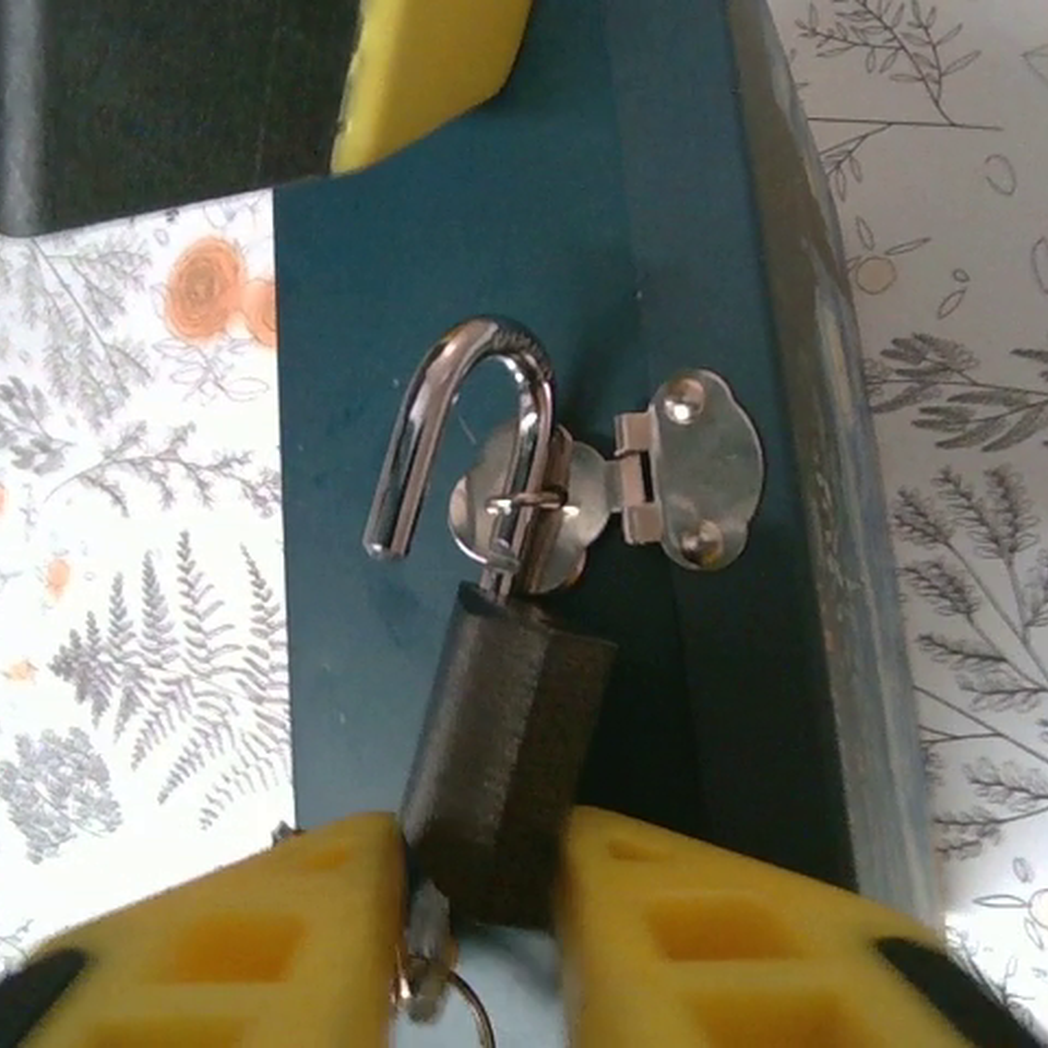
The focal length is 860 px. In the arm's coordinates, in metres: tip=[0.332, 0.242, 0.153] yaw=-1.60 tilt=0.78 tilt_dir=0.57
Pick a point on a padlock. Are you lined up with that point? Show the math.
Padlock: at (503, 732)
Going straight down, the gripper lands at: (475, 848)
Error right in the image: about 0.008 m
Error up in the image: about 0.013 m
Image right, in the arm's axes = (cos(yaw), sin(yaw)) = (cos(-1.60), sin(-1.60)) = (-0.029, -1.000)
Image up, in the arm's axes = (-sin(yaw), cos(yaw)) = (1.000, -0.029)
Move = error right * image right + error up * image up = 0.008 * (-0.029, -1.000) + 0.013 * (1.000, -0.029) = (0.013, -0.008) m
Goal = tip + move = (0.332, 0.242) + (0.013, -0.008) = (0.345, 0.234) m
Length of the move = sqrt(0.013^2 + (-0.008)^2) = 0.015 m
Lined up (within 0.02 m)? 0.015 < 0.02, so yes
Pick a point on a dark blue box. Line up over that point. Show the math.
Dark blue box: at (396, 263)
Going straight down, the gripper lands at: (475, 848)
Error right in the image: about -0.016 m
Error up in the image: about 0.077 m
Image right, in the arm's axes = (cos(yaw), sin(yaw)) = (cos(-1.60), sin(-1.60)) = (-0.029, -1.000)
Image up, in the arm's axes = (-sin(yaw), cos(yaw)) = (1.000, -0.029)
Move = error right * image right + error up * image up = -0.016 * (-0.029, -1.000) + 0.077 * (1.000, -0.029) = (0.077, 0.014) m
Goal = tip + move = (0.332, 0.242) + (0.077, 0.014) = (0.409, 0.256) m
Length of the move = sqrt(0.077^2 + 0.014^2) = 0.078 m
Already lined up (within 0.02 m)? 0.078 >= 0.02, so no
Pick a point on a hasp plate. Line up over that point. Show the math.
Hasp plate: at (699, 468)
Going straight down, the gripper lands at: (475, 848)
Error right in the image: about 0.024 m
Error up in the image: about 0.042 m
Image right, in the arm's axes = (cos(yaw), sin(yaw)) = (cos(-1.60), sin(-1.60)) = (-0.029, -1.000)
Image up, in the arm's axes = (-sin(yaw), cos(yaw)) = (1.000, -0.029)
Move = error right * image right + error up * image up = 0.024 * (-0.029, -1.000) + 0.042 * (1.000, -0.029) = (0.041, -0.025) m
Goal = tip + move = (0.332, 0.242) + (0.041, -0.025) = (0.373, 0.217) m
Length of the move = sqrt(0.041^2 + (-0.025)^2) = 0.048 m
Already lined up (within 0.02 m)? 0.048 >= 0.02, so no
